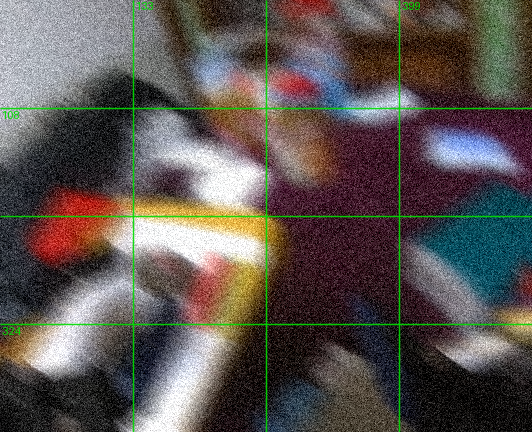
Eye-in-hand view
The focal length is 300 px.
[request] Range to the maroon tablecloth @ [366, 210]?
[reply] 32.7 centimetres
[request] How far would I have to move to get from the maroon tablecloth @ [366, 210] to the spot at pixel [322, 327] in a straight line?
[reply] 15.2 centimetres
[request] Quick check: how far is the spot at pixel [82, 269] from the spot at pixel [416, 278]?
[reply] 25.0 centimetres
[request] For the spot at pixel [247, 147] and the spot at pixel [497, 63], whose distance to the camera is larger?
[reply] The spot at pixel [497, 63]
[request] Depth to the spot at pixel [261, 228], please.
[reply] 30.1 centimetres
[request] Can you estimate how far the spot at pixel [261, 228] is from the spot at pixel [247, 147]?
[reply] 19.1 centimetres
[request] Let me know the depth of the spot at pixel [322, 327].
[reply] 23.7 centimetres
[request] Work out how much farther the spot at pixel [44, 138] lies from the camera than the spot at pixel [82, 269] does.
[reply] 83.3 centimetres
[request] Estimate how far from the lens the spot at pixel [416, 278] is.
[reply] 22.9 centimetres
